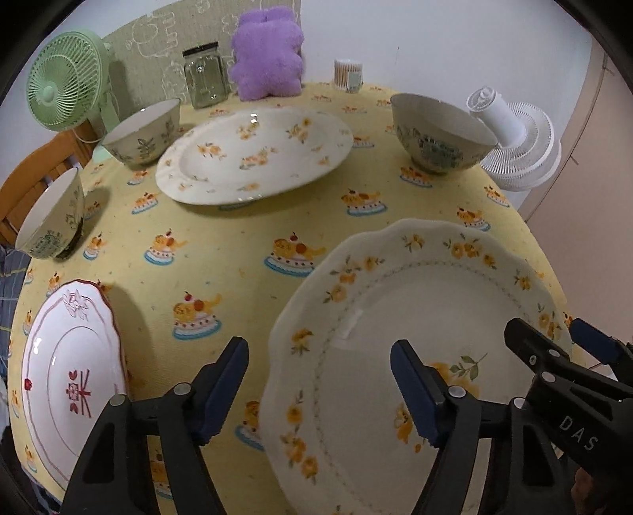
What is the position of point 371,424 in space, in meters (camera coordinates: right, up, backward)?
(0.028, -0.079, -0.111)

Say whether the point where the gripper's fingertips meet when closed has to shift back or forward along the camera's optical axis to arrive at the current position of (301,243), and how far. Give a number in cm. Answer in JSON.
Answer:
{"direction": "forward", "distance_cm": 5.1}

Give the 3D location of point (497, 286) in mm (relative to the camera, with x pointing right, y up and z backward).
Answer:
(132, -7, -145)

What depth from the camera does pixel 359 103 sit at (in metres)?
0.344

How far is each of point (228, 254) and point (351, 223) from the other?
0.330 ft

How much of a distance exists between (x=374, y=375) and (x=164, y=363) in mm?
134

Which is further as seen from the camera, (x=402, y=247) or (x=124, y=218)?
(x=124, y=218)

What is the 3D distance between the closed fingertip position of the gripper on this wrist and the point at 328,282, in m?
0.032

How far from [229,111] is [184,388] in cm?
42.7

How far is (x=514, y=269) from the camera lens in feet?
0.456

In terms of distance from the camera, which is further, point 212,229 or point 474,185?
point 474,185

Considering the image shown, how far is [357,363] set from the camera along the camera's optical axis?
0.126 m

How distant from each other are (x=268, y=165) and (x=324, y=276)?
16.1 centimetres

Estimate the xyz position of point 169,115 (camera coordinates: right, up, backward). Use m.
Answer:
(-0.183, 0.197, -0.206)

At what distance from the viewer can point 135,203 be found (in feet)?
0.692

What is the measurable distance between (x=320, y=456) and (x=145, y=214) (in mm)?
259

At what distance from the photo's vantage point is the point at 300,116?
0.814 feet

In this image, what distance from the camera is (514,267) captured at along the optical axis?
13.9cm

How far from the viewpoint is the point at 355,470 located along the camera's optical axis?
3.77 inches

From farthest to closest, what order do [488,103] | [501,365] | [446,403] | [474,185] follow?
[488,103]
[474,185]
[501,365]
[446,403]

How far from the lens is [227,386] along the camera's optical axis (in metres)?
0.083

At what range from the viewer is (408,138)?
0.202m

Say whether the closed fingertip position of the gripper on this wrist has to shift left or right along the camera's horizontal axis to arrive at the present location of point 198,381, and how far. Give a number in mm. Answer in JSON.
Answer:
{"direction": "left", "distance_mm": 44}

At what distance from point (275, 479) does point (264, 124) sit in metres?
0.348

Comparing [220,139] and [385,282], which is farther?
[220,139]

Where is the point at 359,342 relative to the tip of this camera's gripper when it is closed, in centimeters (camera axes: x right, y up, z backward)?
(2.3, -0.2, -0.1)

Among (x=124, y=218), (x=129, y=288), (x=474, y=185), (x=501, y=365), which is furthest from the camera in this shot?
(x=474, y=185)
